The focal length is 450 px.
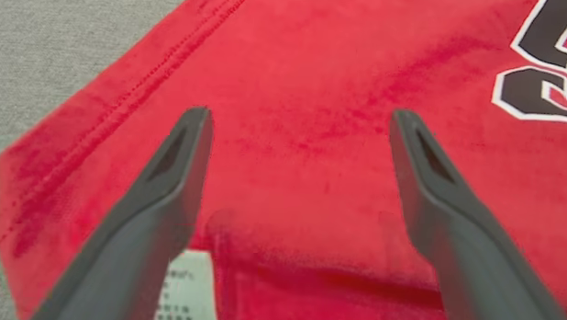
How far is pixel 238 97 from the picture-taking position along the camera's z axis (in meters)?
0.172

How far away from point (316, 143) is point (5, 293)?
0.107 m

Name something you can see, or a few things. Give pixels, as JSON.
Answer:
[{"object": "small white care label", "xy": [185, 307]}]

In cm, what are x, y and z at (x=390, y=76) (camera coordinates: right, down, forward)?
(4.3, -3.4, 17.7)

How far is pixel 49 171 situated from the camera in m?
0.150

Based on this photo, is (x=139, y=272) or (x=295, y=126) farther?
(x=295, y=126)

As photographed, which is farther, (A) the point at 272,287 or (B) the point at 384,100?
(B) the point at 384,100

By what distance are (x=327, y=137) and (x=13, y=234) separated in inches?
4.20

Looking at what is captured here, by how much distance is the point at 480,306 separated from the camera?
6.8 cm

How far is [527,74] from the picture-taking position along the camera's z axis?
18.0 cm

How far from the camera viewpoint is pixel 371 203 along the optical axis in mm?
142

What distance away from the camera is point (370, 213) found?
140 mm

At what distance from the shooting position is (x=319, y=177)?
0.494 feet

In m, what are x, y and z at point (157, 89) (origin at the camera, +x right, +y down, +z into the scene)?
(-0.050, -0.028, 0.175)

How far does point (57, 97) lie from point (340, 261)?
130 mm

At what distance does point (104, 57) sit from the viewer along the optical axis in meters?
0.192

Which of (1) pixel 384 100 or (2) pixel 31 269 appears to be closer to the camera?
(2) pixel 31 269

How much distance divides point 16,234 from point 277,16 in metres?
0.134
